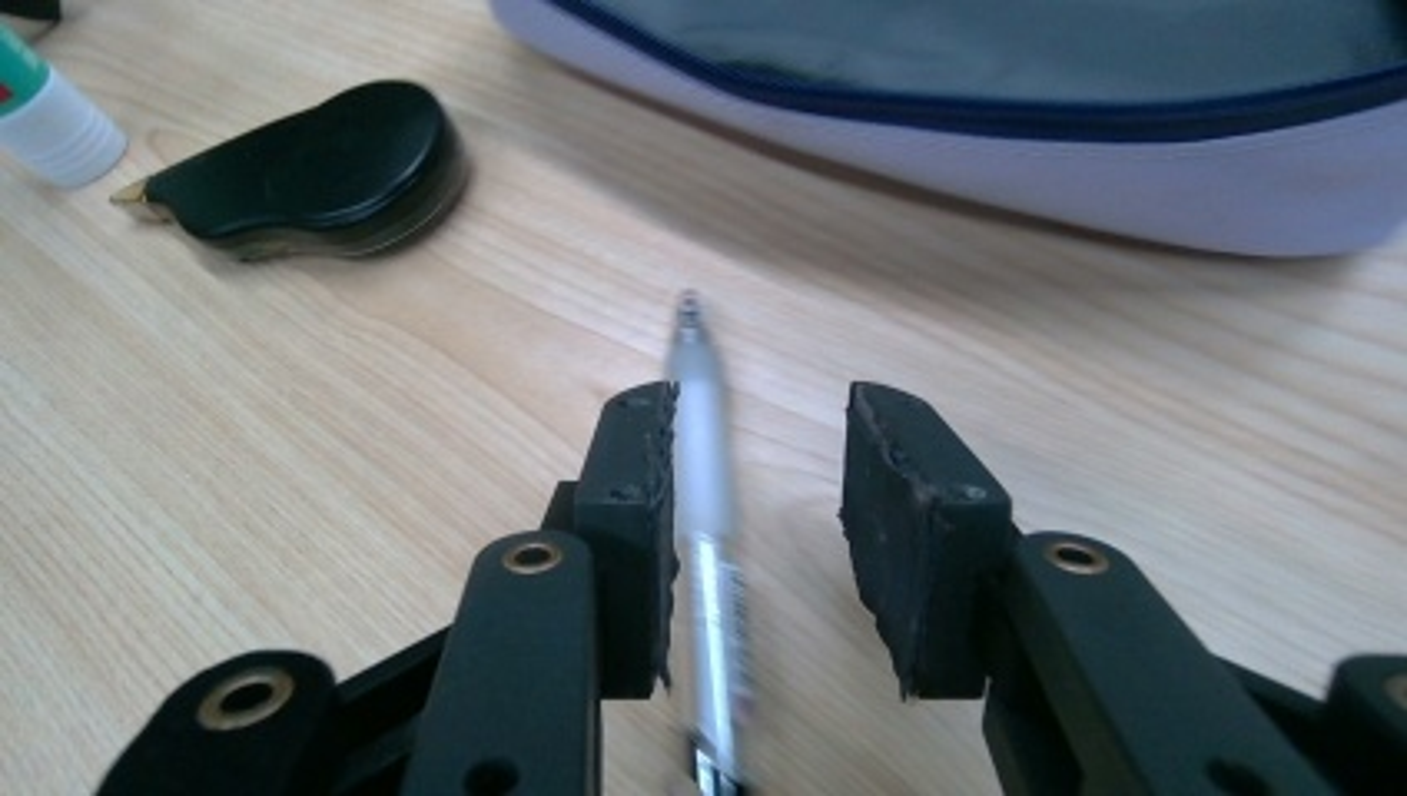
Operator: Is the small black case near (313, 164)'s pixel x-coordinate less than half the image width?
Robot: Yes
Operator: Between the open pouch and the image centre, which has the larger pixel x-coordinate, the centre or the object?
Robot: The object
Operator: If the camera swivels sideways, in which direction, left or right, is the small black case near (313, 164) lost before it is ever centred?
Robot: Right
